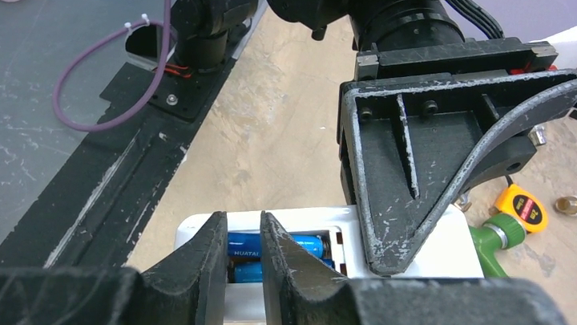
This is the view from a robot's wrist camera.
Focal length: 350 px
### Estimate the distance between the camera and the green tap. A rough figure will do.
39 centimeters

### Would you say the green tap is left or right of the gripper?
right

